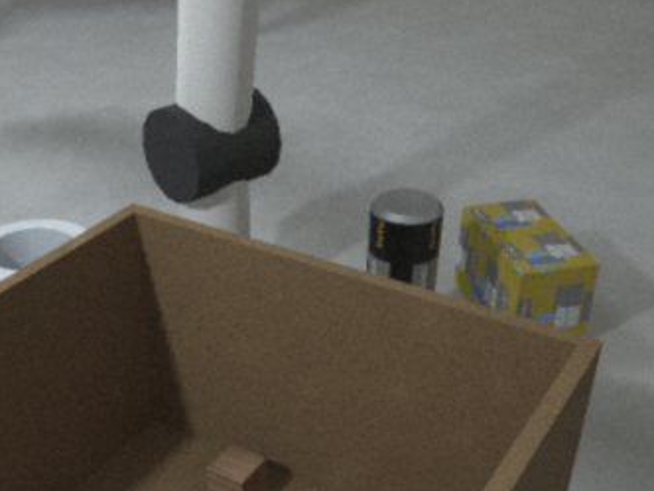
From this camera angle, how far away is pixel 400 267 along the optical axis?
690 millimetres

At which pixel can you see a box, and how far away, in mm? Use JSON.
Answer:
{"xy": [524, 265], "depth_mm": 736}

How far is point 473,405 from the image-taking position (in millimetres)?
518

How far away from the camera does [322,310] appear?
0.546 meters

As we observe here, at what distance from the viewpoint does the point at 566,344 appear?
18.68 inches

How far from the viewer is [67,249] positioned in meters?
0.546

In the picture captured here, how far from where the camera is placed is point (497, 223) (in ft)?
2.613

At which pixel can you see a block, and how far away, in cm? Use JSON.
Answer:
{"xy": [237, 478], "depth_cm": 57.7}

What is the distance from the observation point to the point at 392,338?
52.8cm

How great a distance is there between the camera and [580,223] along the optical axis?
3.178 feet
